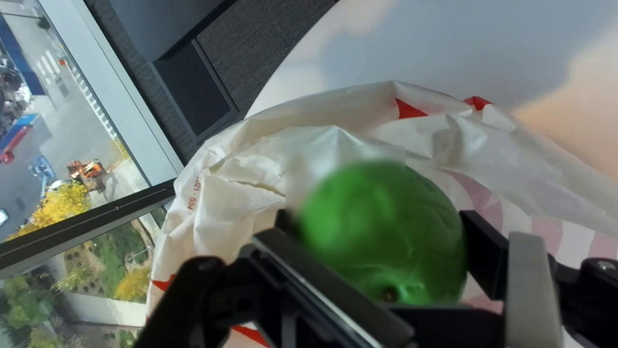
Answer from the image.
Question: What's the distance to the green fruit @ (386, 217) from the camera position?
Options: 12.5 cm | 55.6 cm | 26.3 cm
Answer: 12.5 cm

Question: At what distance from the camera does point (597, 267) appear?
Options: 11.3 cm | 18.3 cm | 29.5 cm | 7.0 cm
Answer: 11.3 cm

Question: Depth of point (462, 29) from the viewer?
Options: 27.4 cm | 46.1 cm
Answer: 27.4 cm

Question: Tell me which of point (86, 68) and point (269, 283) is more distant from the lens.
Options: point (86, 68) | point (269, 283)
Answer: point (86, 68)

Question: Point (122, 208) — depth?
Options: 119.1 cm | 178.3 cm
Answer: 119.1 cm

